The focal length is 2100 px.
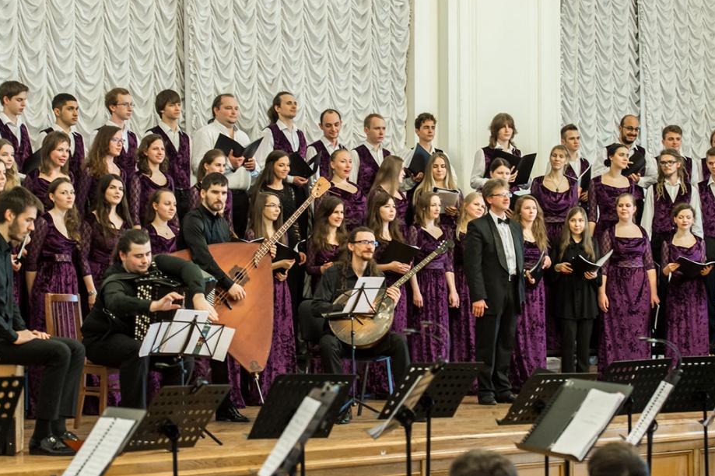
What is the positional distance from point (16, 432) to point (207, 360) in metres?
3.22

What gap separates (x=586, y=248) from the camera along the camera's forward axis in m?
16.1

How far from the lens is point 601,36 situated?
930 inches

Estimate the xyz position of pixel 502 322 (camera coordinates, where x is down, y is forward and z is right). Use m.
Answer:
(0.61, 15.18, 1.05)

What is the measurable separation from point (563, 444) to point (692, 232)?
925 centimetres

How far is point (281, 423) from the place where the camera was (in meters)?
9.33

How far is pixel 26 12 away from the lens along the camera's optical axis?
56.8ft

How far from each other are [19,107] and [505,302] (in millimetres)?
3725

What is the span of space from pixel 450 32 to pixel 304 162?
560 centimetres

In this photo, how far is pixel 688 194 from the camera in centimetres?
1809

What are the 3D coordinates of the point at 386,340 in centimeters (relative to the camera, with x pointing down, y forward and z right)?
(66, 1363, 19)

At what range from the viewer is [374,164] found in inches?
674

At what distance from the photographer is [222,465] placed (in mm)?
10576

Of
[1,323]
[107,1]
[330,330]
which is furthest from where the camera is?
[107,1]

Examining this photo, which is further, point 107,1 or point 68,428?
point 107,1

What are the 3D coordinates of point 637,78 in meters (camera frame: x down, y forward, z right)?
(-1.83, 24.15, 3.22)

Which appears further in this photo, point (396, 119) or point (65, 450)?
point (396, 119)

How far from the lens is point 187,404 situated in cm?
905

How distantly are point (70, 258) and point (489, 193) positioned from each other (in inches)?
131

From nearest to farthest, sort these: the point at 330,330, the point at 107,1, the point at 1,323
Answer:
the point at 1,323, the point at 330,330, the point at 107,1

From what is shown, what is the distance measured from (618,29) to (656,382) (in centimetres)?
1356

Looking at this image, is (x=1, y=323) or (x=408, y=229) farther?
(x=408, y=229)

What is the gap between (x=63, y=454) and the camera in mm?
10596
